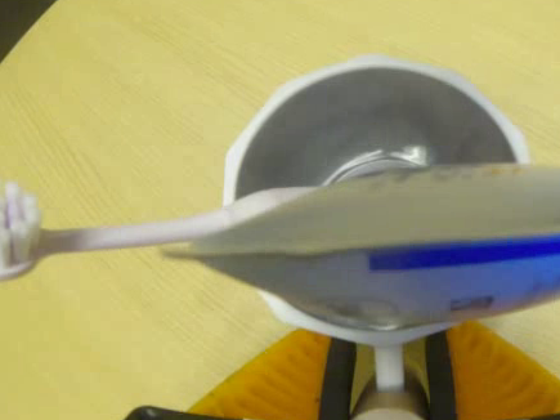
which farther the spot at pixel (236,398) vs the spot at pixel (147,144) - The spot at pixel (147,144)
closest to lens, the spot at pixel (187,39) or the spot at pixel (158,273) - The spot at pixel (158,273)
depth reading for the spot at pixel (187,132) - 29.8 cm
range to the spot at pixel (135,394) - 26.3 cm
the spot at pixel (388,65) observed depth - 11.5 cm
